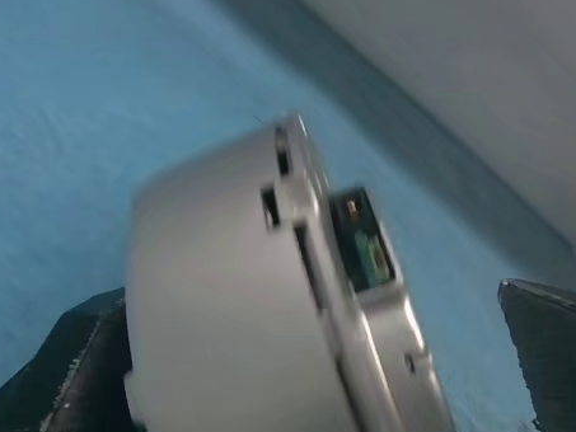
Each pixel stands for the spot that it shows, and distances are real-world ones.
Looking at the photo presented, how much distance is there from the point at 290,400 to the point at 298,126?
0.055m

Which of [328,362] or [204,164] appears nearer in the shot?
[328,362]

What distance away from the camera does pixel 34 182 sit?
15.0 centimetres

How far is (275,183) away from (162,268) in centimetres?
2.4

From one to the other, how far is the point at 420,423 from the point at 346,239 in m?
0.032

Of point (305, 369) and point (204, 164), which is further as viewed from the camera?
point (204, 164)

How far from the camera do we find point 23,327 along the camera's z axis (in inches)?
4.47

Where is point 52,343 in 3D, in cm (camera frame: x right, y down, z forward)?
(-3.5, 1.9, 7.2)

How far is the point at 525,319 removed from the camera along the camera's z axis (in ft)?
0.311

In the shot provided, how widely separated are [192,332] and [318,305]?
0.75 inches

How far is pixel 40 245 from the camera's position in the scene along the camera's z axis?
0.134m

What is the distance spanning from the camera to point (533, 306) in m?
0.091

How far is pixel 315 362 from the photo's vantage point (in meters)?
0.069

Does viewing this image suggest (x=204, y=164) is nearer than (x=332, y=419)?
No

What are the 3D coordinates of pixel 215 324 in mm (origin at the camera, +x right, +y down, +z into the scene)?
(-11, 16, 72)

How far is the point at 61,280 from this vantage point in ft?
0.427

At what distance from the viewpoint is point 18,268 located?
0.124 metres

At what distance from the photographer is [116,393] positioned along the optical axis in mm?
77

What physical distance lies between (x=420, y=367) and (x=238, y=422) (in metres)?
0.029

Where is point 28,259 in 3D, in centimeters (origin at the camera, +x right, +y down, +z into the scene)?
(-6.8, 1.2, 12.8)
